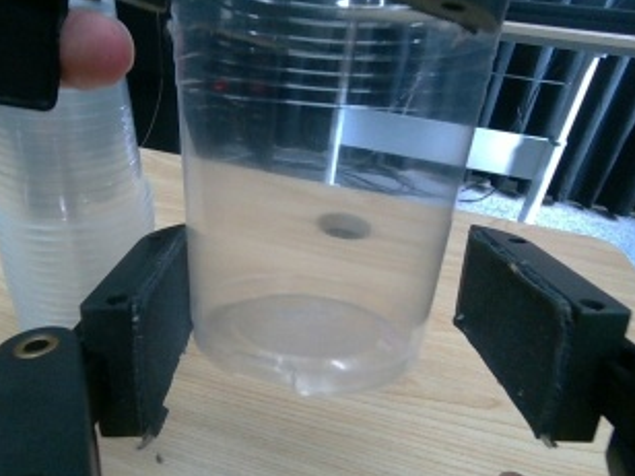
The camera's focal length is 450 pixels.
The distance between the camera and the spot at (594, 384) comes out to 2.9 inches.
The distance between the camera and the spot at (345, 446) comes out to 8.3 inches.
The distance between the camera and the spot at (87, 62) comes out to 3.8 inches.
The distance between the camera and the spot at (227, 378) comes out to 9.3 inches.
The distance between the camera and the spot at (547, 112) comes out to 73.7 inches.
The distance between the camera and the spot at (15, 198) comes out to 6.7 inches.
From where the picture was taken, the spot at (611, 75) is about 71.2 inches away.
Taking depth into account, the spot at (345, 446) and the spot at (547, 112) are 78.3 inches apart.
